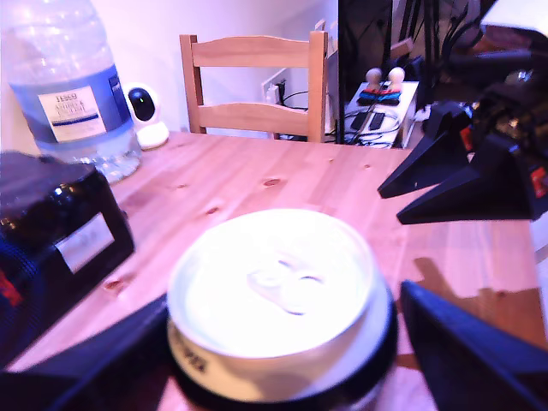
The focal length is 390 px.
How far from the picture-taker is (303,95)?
1559 mm

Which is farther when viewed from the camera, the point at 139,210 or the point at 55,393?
the point at 139,210

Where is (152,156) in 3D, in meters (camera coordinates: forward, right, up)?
(0.730, -0.239, 0.102)

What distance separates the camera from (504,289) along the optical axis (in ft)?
1.258

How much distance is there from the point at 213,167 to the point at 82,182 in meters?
0.277

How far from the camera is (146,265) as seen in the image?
0.467 metres

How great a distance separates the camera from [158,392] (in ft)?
0.360

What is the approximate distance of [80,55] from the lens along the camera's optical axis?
0.550 m

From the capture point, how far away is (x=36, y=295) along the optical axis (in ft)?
1.234

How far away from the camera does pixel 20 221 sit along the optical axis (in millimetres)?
360

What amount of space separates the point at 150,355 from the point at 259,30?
1328 mm

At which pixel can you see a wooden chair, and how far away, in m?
(258,80), 1.328 m

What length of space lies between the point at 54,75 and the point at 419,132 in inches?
89.52

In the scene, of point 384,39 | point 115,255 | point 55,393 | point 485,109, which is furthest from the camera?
point 384,39

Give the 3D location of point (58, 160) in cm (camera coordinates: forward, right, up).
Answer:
(45.5, -25.8, 5.8)

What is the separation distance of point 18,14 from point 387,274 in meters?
0.569

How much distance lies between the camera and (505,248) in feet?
1.417
